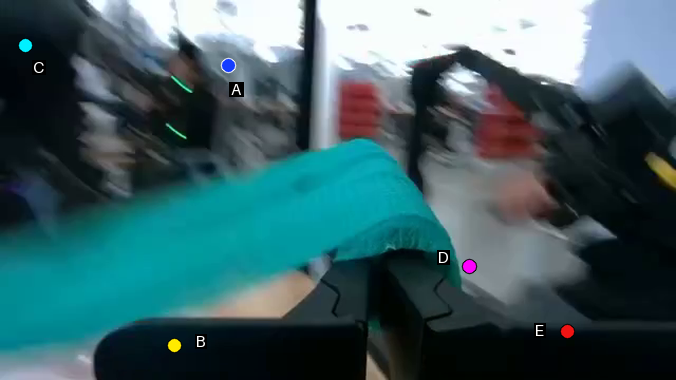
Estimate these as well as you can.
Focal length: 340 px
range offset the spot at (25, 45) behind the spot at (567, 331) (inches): 6.7
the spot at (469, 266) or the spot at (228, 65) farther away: spot at (228, 65)
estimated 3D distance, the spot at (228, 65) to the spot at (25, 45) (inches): 141.9
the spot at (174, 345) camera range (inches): 1.4
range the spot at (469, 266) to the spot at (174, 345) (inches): 102.0
